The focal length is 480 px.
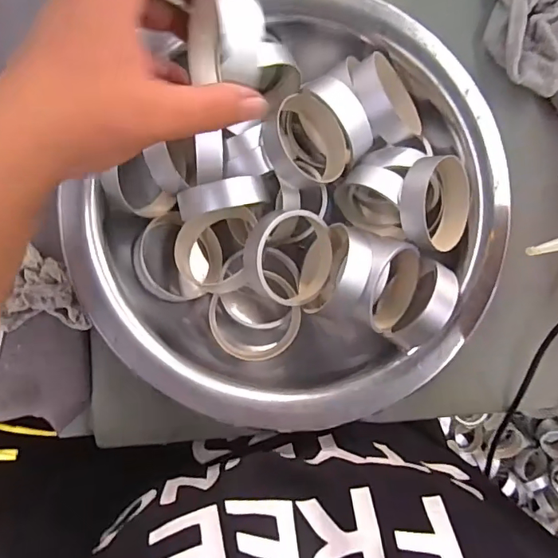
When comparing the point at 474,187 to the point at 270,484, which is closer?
the point at 270,484

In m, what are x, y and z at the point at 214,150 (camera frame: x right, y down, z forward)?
(-0.045, -0.089, 0.326)

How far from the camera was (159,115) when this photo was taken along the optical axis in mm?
214

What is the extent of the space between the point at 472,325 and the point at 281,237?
15.1 cm

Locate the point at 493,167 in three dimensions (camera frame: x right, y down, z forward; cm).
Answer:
(15.5, -8.1, 35.1)

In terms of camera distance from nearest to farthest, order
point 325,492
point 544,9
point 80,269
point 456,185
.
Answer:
1. point 325,492
2. point 80,269
3. point 456,185
4. point 544,9

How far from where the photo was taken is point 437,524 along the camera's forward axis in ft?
0.860

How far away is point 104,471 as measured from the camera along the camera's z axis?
1.452ft

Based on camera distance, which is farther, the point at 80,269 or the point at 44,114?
the point at 80,269

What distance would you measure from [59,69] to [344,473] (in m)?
0.262

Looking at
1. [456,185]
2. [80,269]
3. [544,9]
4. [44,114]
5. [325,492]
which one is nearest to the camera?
[44,114]

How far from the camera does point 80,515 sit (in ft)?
1.372

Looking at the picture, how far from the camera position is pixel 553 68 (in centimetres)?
37.8

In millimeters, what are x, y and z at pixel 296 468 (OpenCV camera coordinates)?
(10, 118, 309)

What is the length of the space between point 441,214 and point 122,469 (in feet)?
1.187

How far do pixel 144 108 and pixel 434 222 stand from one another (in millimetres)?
241

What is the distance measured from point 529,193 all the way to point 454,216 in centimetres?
12.0

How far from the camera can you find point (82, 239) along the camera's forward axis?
12.81 inches

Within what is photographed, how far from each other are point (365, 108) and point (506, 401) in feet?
0.904

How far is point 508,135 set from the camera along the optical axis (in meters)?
0.429

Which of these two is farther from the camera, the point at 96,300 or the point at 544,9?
the point at 544,9

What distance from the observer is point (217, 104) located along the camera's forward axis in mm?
230

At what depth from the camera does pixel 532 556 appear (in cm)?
26.4
